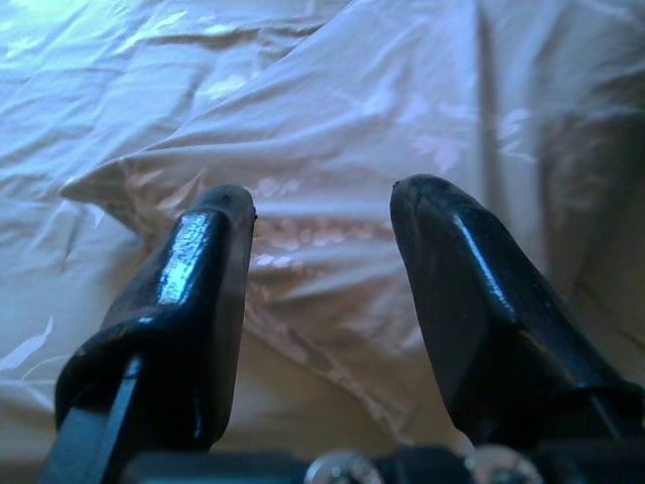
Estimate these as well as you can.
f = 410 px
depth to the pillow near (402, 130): 33 cm.
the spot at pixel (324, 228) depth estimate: 29 cm.
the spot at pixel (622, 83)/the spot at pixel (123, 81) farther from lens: The spot at pixel (123, 81).
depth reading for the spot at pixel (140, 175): 35 cm.
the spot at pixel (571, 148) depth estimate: 31 cm.
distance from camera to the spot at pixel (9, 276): 41 cm.
